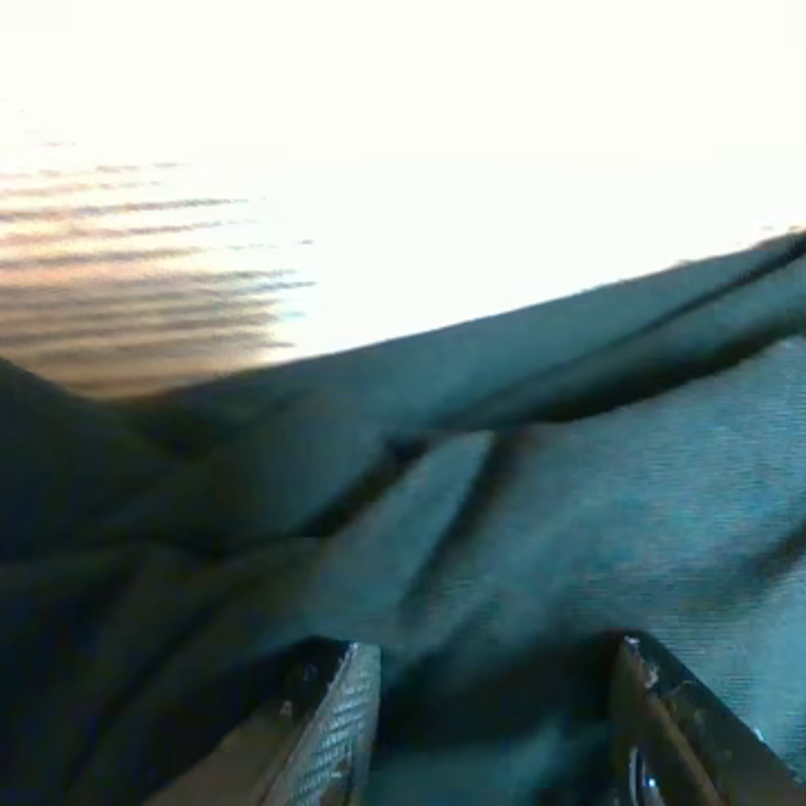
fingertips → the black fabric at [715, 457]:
5.3 centimetres
